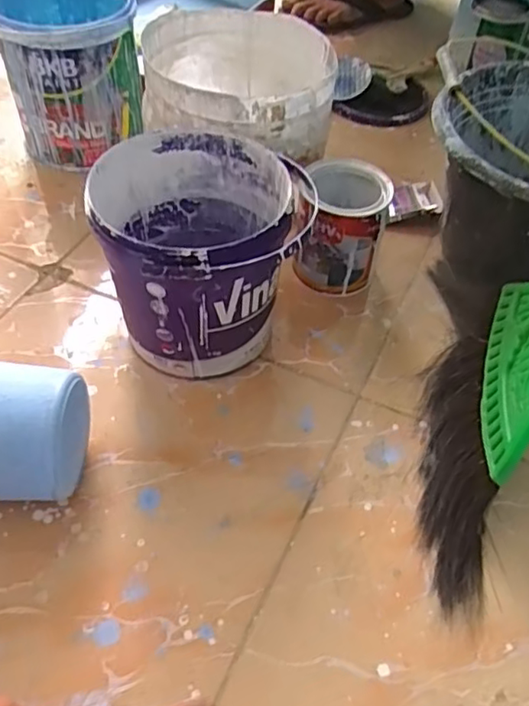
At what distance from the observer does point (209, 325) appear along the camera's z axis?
576mm

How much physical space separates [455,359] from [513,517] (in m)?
0.183

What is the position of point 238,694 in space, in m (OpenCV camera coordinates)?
(-0.020, 0.265, 0.456)

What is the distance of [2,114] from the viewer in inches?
36.89

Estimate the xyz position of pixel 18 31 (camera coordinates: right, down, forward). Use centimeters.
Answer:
(-27.5, -36.0, 70.4)

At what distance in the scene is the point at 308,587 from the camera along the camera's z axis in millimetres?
507

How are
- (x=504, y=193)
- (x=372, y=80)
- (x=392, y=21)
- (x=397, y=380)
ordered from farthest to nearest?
(x=392, y=21) > (x=372, y=80) > (x=397, y=380) > (x=504, y=193)

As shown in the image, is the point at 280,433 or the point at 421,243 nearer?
the point at 280,433

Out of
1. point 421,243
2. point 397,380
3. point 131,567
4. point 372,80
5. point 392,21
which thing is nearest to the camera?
point 131,567

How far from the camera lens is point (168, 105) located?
2.245 feet

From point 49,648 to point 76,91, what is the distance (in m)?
0.648

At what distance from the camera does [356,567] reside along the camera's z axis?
1.704 feet

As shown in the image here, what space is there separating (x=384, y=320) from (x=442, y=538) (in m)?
0.278

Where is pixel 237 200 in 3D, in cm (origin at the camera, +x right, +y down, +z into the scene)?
(-2.9, -16.5, 65.9)

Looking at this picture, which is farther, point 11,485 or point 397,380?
point 397,380

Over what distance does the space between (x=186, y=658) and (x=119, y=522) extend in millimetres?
135

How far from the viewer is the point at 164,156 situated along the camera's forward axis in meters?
0.624

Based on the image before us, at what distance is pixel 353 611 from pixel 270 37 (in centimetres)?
74.4

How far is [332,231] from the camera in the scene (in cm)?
65.9

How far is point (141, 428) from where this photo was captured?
0.604 metres

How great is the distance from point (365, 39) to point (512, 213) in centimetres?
75.4

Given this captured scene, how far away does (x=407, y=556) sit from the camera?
20.69 inches

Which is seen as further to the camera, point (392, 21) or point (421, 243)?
point (392, 21)
